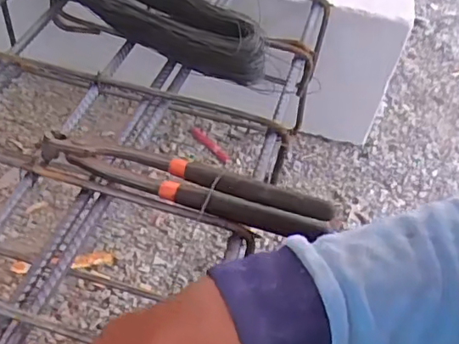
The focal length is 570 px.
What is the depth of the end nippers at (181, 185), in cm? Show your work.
Opposite edges: (42, 141), (328, 226)
Actual size ≈ 22.3 cm
Size in pixels = √((328 - 42)² + (226 - 141)²) = 298 px
Depth = focal length × actual size / size in pixels = 570 × 22.3 / 298 = 42.7 cm
